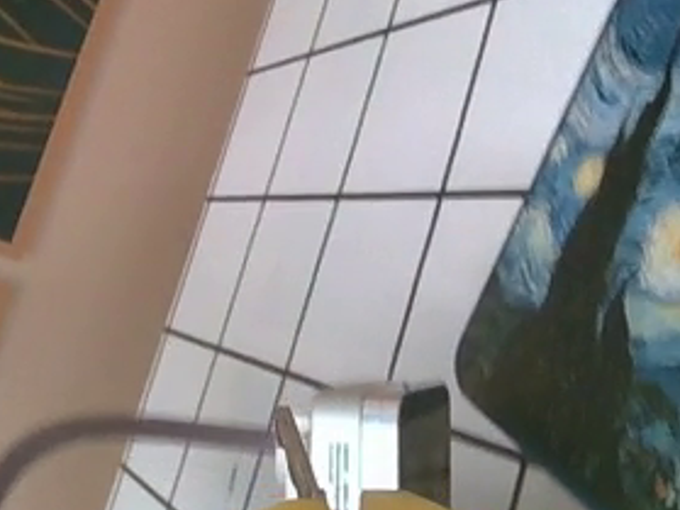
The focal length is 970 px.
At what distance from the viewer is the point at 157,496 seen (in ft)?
2.032

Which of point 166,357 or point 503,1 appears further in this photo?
point 166,357

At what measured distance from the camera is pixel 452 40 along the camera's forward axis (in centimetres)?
48.0

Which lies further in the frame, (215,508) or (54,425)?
(54,425)

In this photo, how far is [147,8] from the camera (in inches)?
30.19

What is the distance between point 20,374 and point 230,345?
0.734 feet

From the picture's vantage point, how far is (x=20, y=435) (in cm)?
73.4

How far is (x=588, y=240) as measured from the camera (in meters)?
0.241

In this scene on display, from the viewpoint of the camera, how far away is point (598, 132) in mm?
250

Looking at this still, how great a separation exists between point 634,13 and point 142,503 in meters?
0.490

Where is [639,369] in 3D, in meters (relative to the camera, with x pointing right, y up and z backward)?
(0.066, -0.025, -0.216)

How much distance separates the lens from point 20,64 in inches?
28.52

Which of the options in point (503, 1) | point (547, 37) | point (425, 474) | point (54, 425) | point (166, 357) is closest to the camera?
point (425, 474)

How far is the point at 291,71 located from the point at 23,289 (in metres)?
0.269

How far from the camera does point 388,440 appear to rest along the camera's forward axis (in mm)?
226

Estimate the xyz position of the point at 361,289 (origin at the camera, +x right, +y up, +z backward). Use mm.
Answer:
(11, -16, -480)

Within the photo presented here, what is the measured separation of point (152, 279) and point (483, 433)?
45.2 centimetres
